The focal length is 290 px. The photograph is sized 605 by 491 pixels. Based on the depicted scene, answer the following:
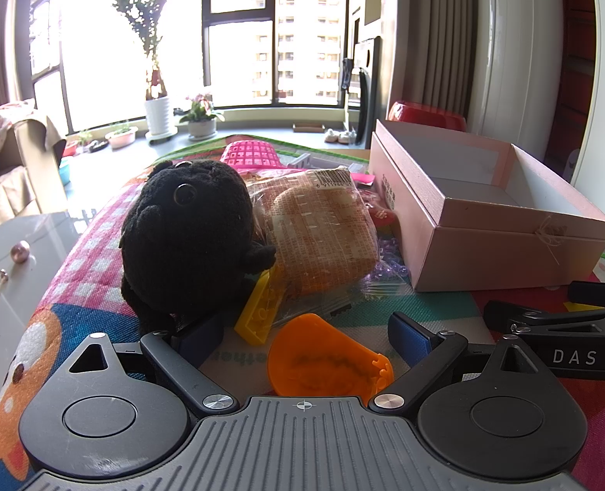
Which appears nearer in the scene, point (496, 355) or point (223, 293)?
point (496, 355)

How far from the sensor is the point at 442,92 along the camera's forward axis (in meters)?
0.914

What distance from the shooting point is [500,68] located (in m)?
0.664

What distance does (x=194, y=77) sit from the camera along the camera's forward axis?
2417mm

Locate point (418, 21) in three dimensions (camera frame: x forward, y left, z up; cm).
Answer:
(76.7, -42.0, 81.7)

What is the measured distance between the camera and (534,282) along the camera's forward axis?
6.77 inches

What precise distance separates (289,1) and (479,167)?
2779mm

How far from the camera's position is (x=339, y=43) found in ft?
7.485

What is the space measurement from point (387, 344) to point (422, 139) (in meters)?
0.252

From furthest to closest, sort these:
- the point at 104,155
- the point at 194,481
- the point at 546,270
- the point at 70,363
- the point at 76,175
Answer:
the point at 104,155 > the point at 76,175 > the point at 546,270 > the point at 70,363 > the point at 194,481

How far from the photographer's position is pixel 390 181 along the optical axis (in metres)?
0.238

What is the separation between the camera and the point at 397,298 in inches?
6.88

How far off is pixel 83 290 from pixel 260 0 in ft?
9.665

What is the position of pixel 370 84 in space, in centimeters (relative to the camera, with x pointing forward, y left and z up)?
(130.6, -34.4, 82.3)

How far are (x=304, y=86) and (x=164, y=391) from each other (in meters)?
2.979

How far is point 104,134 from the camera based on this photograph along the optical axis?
255.2 centimetres

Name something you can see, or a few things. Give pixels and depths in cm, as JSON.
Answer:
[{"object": "orange plastic scoop", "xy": [325, 356], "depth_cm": 12.2}, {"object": "black plush toy", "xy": [185, 239], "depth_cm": 11.4}]

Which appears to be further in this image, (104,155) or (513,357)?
(104,155)
